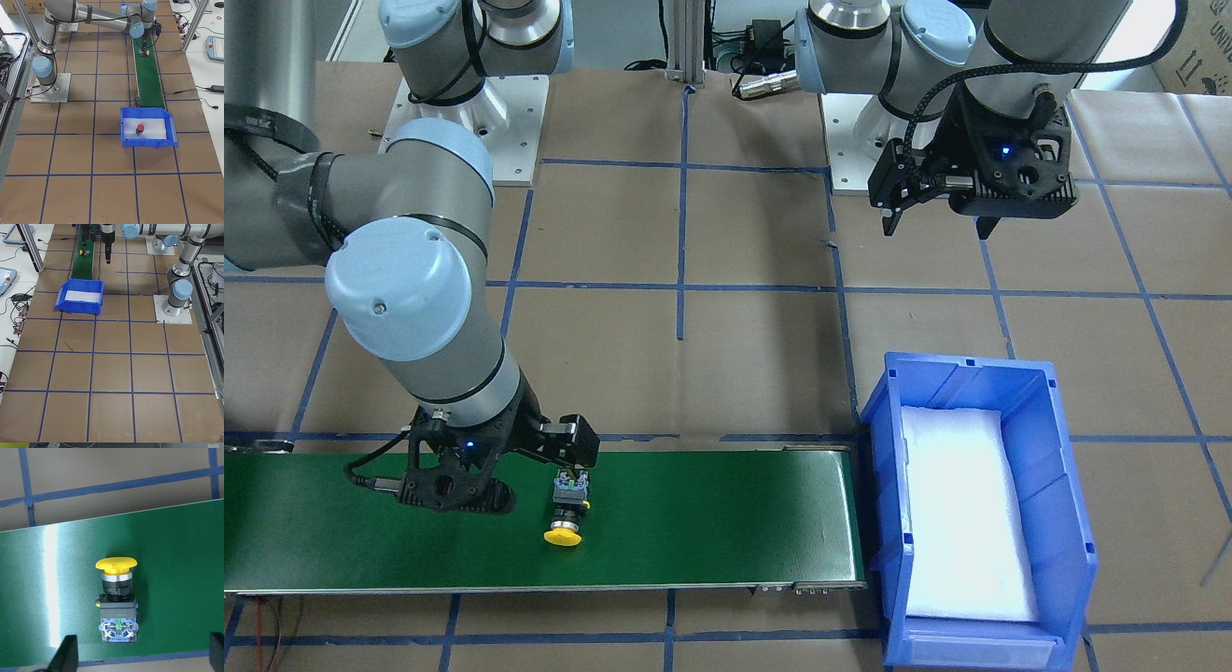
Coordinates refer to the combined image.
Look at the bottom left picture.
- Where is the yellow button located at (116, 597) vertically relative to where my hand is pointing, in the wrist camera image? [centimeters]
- 1.9 centimetres up
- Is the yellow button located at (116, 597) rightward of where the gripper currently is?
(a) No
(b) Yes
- (a) No
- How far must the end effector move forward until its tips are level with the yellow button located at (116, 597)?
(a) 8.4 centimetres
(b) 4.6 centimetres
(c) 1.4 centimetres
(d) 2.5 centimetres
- (b) 4.6 centimetres
